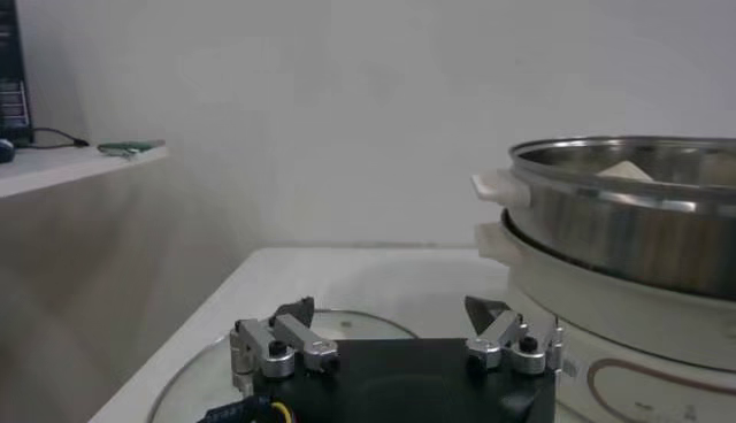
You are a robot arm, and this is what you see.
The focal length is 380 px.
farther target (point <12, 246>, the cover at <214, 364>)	point <12, 246>
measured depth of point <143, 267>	79.1 cm
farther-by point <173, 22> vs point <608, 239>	36.9 cm
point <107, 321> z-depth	84.5 cm
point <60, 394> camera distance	93.0 cm
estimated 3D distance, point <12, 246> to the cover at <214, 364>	71.7 cm
